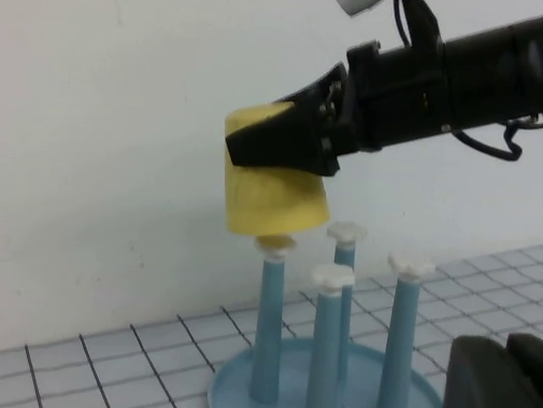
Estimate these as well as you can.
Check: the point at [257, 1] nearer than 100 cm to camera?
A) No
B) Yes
B
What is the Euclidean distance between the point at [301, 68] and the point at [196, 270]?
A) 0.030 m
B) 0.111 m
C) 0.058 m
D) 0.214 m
D
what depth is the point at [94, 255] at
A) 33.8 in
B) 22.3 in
B
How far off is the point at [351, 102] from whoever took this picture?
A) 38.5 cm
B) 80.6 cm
A
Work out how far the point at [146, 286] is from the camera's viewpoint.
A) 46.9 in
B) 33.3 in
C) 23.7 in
C
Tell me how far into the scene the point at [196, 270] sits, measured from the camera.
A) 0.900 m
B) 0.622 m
B
